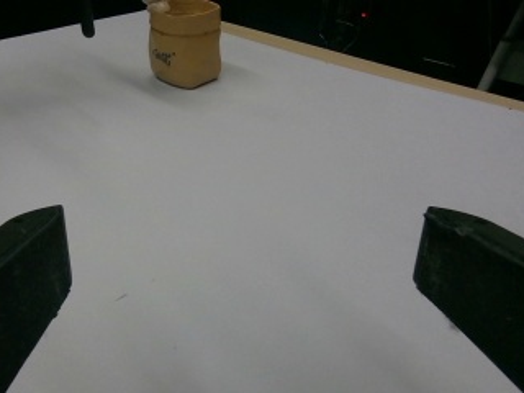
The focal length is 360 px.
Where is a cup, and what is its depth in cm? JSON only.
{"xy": [184, 43], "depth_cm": 36.2}
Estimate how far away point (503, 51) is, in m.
1.256
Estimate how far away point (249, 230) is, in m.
0.226
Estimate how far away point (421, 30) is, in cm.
159.3
